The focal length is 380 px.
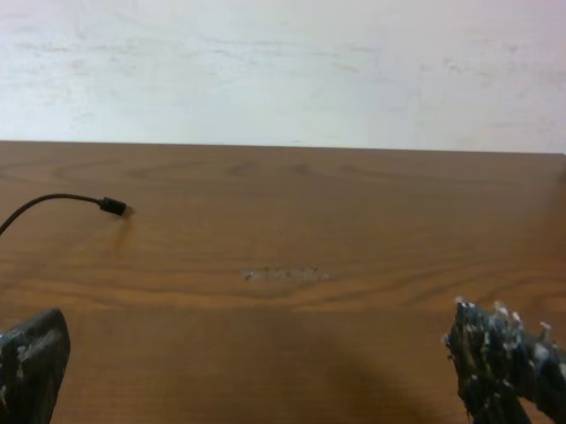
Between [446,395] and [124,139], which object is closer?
[446,395]

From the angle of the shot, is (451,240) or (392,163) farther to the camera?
(392,163)

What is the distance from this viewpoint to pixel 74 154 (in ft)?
1.732

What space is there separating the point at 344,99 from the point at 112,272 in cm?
40.2

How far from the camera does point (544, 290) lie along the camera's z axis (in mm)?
375

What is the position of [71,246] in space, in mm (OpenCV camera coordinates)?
(-211, 35, 364)

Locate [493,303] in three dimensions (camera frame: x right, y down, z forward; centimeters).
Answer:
(18.6, 8.1, 35.5)

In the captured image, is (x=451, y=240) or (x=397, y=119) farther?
(x=397, y=119)

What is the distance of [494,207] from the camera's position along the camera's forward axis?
1.638 feet

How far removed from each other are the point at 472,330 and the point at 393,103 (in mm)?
539

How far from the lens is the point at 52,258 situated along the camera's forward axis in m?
0.347

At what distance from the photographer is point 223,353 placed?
11.06 inches

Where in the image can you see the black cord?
(2, 229)

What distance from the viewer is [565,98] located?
0.609 m

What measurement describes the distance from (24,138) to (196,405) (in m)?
0.511

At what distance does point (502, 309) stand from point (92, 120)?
0.558 meters

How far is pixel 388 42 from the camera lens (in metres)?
0.532

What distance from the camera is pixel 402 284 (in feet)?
1.196
